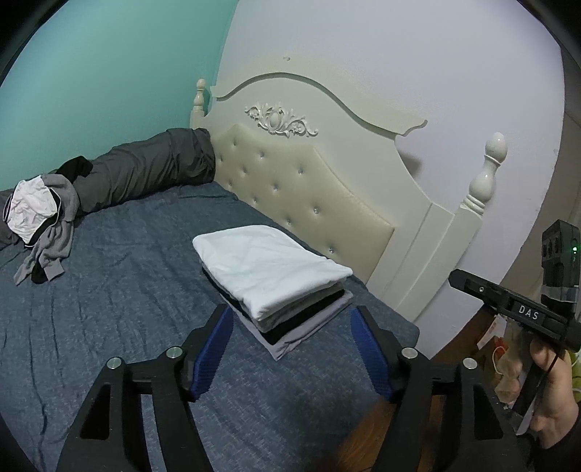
| camera proximity the headboard near x=308, y=188 vs the spot at x=335, y=308 | The spot at x=335, y=308. |
| spatial distance the headboard near x=308, y=188 to the dark bolster near x=145, y=170 | 74 cm. |
| depth separation the spot at x=335, y=241 to the dark bolster near x=145, y=170 | 11 cm. |
| the spot at x=352, y=161 range from camera | 60 cm. |
| direct distance the spot at x=177, y=363–the spot at x=289, y=415 | 39 cm. |
| the spot at x=105, y=275–the spot at x=335, y=241 distance | 74 cm. |
